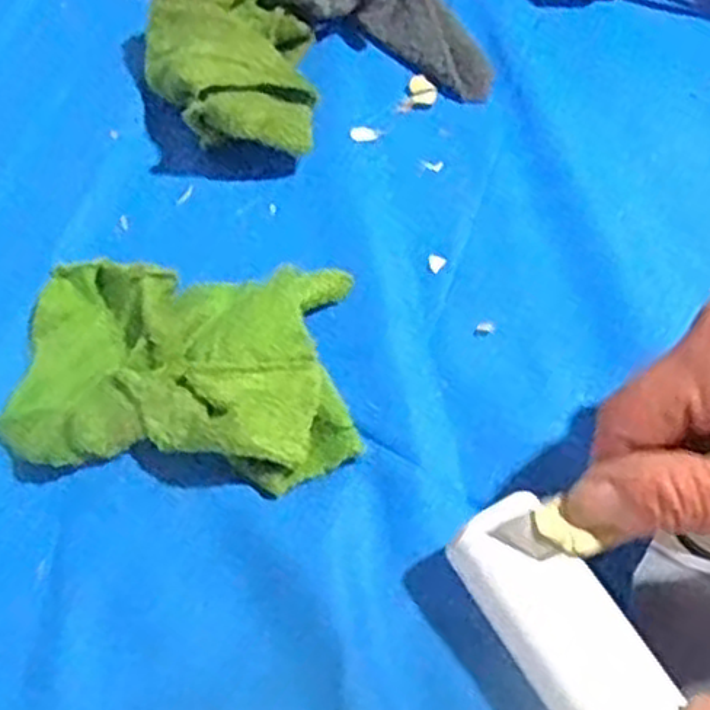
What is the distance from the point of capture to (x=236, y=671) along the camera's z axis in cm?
31.8

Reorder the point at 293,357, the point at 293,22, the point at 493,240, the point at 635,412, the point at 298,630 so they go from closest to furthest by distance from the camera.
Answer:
the point at 635,412 → the point at 298,630 → the point at 293,357 → the point at 493,240 → the point at 293,22

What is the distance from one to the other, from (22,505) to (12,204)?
137 mm

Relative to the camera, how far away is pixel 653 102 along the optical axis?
1.396 ft

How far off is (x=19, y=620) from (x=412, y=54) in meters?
0.287

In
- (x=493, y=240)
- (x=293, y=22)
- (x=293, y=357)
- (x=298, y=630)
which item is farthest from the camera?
(x=293, y=22)

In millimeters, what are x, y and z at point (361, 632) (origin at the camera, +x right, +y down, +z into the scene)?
(2, 91, 317)

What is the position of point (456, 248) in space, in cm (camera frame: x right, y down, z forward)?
(4.1, -4.3, 39.3)

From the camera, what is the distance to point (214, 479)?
1.147 feet

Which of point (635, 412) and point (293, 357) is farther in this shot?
point (293, 357)

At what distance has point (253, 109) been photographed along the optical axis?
0.400m

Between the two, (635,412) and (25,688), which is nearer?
(635,412)

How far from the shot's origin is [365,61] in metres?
0.442

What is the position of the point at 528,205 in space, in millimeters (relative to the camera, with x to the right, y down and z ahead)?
(72, -62, 401)

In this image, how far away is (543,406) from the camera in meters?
0.357

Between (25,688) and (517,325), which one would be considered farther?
(517,325)

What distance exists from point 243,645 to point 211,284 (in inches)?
5.63

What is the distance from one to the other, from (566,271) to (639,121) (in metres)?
0.086

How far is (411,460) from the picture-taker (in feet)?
1.132

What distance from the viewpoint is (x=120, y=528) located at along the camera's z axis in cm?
34.3

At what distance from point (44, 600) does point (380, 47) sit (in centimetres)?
27.9

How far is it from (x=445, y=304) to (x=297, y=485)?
0.095 meters

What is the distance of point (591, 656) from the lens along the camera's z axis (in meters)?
0.285
